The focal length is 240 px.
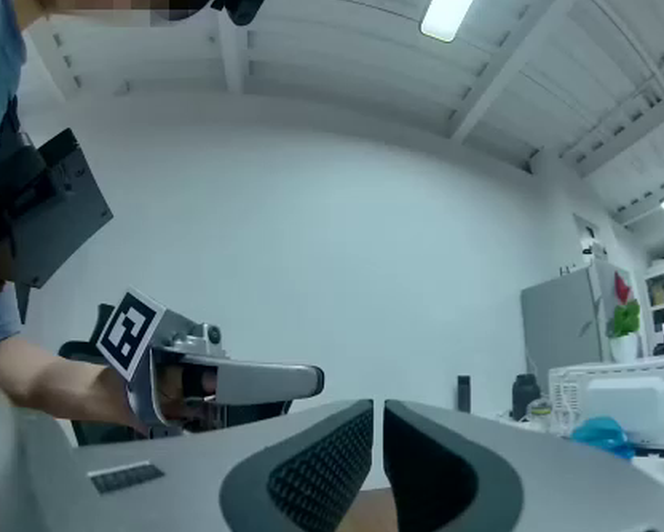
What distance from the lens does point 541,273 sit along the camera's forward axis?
1.28 meters

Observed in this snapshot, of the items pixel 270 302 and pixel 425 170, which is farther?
pixel 425 170

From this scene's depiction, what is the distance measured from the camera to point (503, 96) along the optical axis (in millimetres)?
1277

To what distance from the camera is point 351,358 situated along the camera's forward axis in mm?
1038

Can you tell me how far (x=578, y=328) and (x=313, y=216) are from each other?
147.6 cm

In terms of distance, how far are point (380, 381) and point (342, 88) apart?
1.88 meters

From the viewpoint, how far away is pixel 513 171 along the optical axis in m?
1.59

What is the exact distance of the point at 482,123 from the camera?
1.54 meters

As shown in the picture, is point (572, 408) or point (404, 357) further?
point (404, 357)

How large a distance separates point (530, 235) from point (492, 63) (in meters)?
1.24

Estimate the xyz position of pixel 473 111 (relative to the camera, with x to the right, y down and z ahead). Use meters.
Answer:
(0.906, -1.082, 1.298)

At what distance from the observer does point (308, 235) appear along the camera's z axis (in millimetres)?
1218

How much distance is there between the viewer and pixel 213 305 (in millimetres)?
1066

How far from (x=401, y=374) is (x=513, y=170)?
6.190ft

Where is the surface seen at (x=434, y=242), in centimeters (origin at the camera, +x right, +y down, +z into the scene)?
(57.8, -14.2, 127.4)

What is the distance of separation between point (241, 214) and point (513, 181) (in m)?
1.98

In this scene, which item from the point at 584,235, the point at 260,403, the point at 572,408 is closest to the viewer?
the point at 260,403

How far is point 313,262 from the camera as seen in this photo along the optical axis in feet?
3.84

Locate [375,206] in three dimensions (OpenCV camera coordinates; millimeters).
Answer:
(238, -333, 1311)

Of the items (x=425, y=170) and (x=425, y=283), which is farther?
(x=425, y=170)

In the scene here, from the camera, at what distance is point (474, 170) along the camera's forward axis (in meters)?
1.52

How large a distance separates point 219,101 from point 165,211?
896 millimetres

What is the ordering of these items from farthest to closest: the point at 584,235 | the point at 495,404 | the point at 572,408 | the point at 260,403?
the point at 584,235 > the point at 495,404 > the point at 572,408 > the point at 260,403
